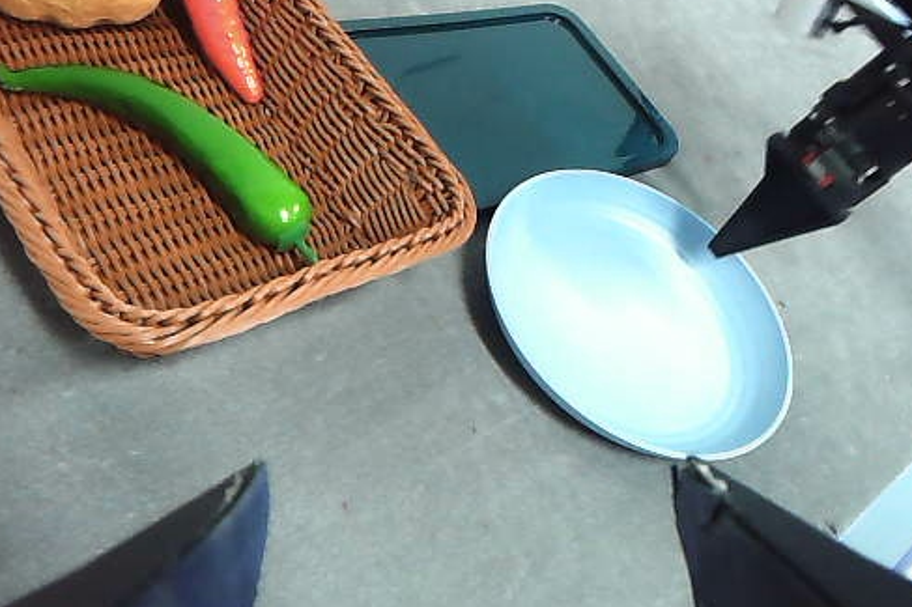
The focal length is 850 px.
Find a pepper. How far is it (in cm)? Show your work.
Position in the image: (171, 135)
Edge pixels: (48, 65), (310, 221)
Apparent size = √((310 − 48)² + (221 − 65)²) = 305 px
Actual size ≈ 14.1 cm
Depth = focal length × actual size ÷ apparent size = 850 × 14.1 ÷ 305 = 39.3 cm
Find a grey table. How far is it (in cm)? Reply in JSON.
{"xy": [425, 523], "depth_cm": 37.1}
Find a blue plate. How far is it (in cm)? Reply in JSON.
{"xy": [742, 408], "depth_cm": 48.9}
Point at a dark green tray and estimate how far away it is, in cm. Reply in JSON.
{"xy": [509, 83], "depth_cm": 57.9}
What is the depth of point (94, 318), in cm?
30.3
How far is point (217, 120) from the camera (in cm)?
40.3
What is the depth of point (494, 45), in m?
0.596
